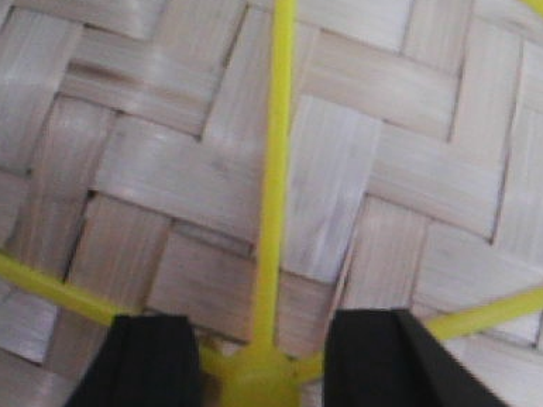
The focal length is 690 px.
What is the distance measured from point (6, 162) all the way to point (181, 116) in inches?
1.43

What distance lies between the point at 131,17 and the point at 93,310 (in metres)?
0.060

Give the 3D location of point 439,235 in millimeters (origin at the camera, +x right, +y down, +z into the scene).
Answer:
(33, 6, 140)

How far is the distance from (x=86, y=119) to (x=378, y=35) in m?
0.062

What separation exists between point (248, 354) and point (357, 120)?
5.1cm

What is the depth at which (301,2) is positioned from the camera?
14.4cm

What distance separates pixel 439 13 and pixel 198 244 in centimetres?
7.1

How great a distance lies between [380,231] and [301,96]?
31 millimetres

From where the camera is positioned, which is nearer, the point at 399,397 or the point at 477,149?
the point at 399,397

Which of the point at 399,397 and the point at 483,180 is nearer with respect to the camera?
the point at 399,397

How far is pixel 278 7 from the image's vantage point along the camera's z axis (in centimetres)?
14.3

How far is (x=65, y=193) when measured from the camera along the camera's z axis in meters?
0.136

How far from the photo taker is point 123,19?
0.463 ft

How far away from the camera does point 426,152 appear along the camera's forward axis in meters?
0.142

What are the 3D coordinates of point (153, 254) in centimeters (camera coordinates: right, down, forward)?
(-2.3, 1.0, 13.4)

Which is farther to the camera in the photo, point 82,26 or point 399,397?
point 82,26

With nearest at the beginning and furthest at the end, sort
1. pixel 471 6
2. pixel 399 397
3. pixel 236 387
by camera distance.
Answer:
pixel 399 397 → pixel 236 387 → pixel 471 6

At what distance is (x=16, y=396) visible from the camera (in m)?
0.138

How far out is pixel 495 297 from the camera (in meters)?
0.142

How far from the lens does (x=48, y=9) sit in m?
0.142

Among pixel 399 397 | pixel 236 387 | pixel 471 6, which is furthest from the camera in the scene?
pixel 471 6

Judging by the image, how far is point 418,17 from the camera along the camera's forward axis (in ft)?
0.482

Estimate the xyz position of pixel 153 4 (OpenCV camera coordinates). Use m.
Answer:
(-0.025, -0.041, 0.142)
